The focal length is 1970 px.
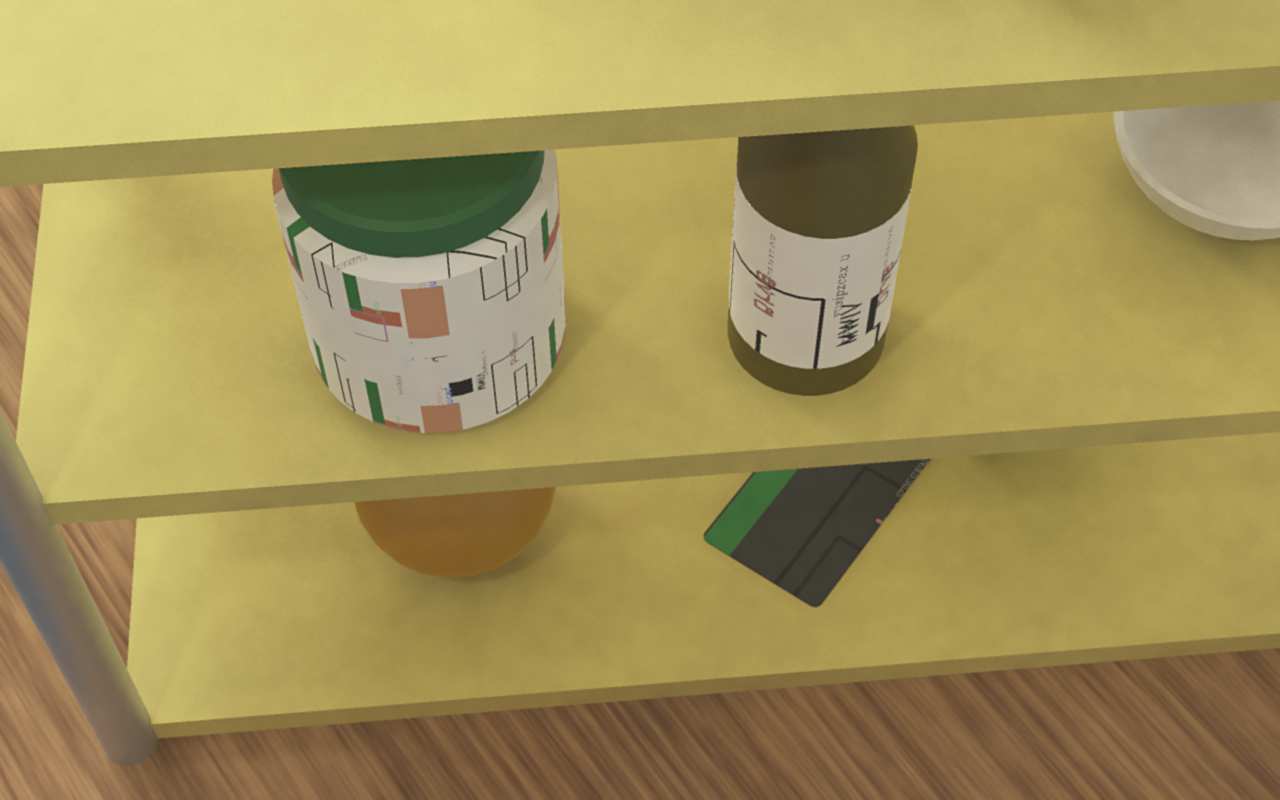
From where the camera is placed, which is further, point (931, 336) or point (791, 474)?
point (791, 474)

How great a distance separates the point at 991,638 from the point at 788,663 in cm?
7.7

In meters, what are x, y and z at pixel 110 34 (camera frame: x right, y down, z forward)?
(-0.130, -0.090, 0.485)

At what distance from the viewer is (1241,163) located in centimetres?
66.1

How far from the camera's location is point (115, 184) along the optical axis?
0.662m

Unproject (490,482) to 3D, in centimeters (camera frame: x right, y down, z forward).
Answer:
(-4.6, 2.5, 60.4)

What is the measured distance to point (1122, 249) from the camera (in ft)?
2.118

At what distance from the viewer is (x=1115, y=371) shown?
61.8 cm

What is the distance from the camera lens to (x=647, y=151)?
2.198 ft

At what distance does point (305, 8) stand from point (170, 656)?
12.87 inches

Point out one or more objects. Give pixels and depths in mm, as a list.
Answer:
- card [809,521]: 768 mm

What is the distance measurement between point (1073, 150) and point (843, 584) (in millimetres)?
190

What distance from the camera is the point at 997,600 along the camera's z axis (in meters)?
0.749

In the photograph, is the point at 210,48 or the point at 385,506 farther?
the point at 385,506

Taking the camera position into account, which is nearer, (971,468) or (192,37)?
(192,37)

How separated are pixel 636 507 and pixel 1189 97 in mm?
339

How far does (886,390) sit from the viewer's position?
61.4 cm

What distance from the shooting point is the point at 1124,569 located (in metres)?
0.757
